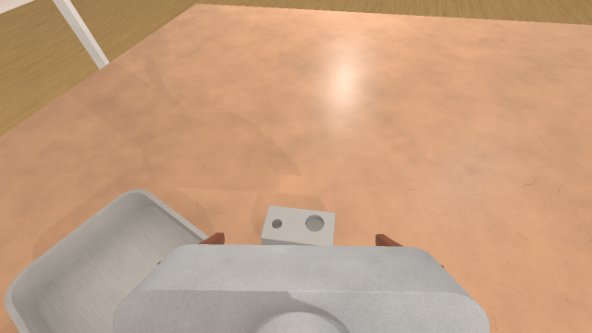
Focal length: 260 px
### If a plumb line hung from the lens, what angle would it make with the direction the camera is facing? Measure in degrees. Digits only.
40

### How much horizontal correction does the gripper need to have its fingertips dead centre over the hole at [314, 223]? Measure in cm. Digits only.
3.8

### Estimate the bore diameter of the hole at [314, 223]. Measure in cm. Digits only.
1.7

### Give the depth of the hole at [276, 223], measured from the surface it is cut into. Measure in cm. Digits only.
1.3

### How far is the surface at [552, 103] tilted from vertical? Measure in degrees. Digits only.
90

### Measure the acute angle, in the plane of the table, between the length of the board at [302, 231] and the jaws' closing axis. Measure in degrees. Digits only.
8

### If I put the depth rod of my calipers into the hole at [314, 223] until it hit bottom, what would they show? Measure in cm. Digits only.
0.8

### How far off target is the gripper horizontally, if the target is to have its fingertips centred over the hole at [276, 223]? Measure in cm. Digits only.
4.3

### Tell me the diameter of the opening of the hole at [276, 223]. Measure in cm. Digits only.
0.9

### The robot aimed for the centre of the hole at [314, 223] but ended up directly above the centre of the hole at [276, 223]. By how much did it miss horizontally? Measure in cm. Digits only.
3.4

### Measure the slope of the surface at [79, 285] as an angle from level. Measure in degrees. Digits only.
0

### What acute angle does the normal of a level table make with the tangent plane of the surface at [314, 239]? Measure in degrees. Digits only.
89

